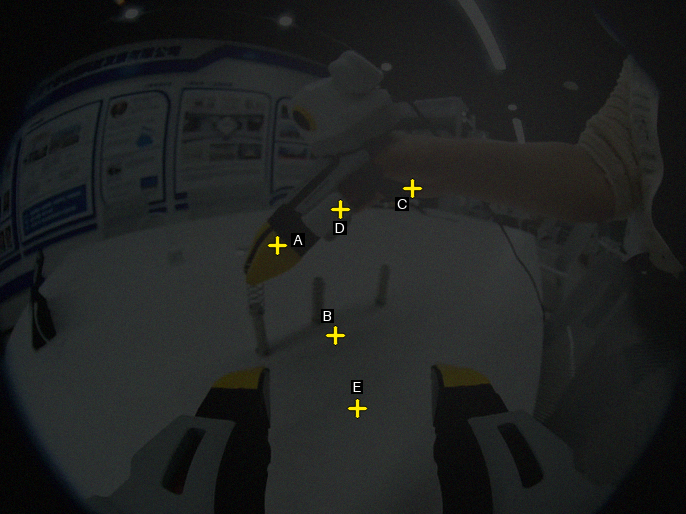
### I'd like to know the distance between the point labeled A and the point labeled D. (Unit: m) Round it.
They're about 0.05 m apart.

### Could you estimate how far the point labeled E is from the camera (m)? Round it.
Depth: 0.16 m.

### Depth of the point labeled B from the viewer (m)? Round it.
The depth is 0.25 m.

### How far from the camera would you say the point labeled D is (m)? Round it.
Roughly 0.15 m.

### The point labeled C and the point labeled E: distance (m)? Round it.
It's about 0.20 m.

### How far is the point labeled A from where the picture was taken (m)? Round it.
The point labeled A sits about 0.15 m away.

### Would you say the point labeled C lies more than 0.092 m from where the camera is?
Yep.

